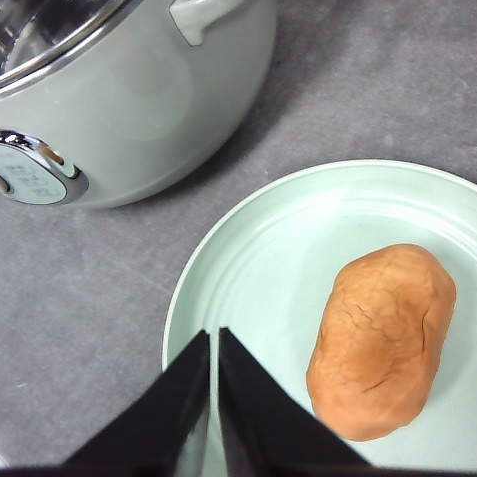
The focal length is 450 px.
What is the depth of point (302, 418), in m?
0.080
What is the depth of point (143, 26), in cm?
20.9
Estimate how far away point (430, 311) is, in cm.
18.6
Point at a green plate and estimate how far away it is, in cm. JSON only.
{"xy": [258, 277], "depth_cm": 26.9}
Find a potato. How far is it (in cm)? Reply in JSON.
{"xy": [374, 364], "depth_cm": 18.0}
